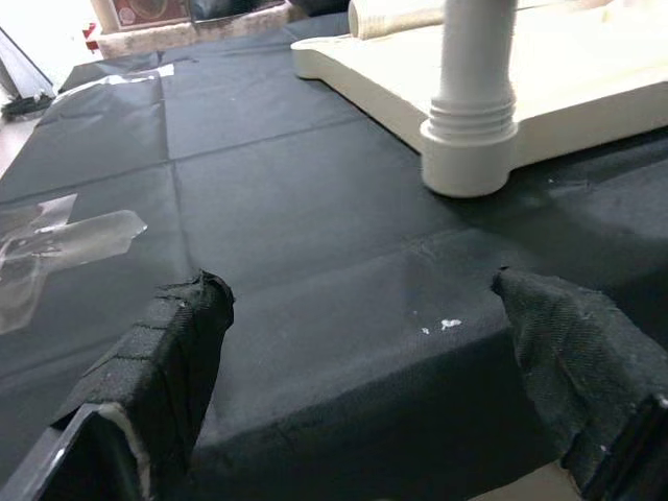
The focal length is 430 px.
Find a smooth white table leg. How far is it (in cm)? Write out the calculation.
Location: (470, 129)
Edges: (433, 98), (514, 98)
Size in pixels = 514 - 433 = 81 px
Actual size: about 4.2 cm
Distance = focal length * actual size / size in pixels = 430 * 4.2 / 81 = 22.3 cm
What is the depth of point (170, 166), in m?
0.345
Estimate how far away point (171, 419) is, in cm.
7.1
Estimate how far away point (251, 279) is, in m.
0.217
